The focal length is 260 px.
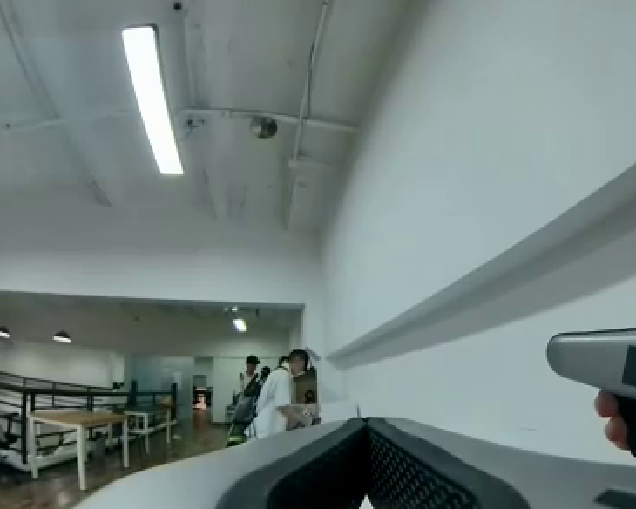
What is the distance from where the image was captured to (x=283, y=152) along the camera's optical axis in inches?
94.67

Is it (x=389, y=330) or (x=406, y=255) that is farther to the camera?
(x=389, y=330)

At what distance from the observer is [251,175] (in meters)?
2.70

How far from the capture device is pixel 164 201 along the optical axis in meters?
3.11

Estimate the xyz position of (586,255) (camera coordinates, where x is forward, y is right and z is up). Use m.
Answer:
(0.459, 0.661, 0.021)

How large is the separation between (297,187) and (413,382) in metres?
2.10

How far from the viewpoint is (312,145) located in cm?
222.9

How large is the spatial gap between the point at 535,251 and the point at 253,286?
2734 mm

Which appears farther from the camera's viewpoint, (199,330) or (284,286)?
(199,330)

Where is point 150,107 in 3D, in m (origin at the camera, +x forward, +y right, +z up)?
(1.530, -1.095, 0.963)

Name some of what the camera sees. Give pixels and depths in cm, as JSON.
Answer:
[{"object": "ceiling lights", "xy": [150, 100], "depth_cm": 148.7}]

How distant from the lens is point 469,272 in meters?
0.70

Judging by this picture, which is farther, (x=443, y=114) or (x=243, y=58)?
(x=243, y=58)

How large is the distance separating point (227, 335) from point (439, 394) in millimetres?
4260

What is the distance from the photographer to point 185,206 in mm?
3193

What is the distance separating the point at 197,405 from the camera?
13.769 ft

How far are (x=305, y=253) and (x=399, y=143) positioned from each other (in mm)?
2108

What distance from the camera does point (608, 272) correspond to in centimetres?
39.4
